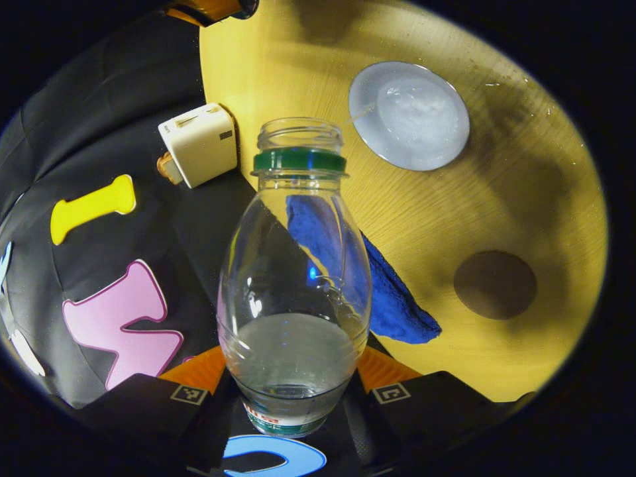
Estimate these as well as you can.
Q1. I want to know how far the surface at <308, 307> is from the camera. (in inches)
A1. 2.6

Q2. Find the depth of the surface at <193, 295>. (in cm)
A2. 34.1

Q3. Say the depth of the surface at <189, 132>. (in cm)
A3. 28.3

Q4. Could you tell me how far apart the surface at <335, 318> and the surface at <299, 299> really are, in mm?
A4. 16

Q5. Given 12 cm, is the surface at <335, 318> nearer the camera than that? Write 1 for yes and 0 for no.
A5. 1

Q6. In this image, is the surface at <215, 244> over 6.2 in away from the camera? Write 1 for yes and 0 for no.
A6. 1

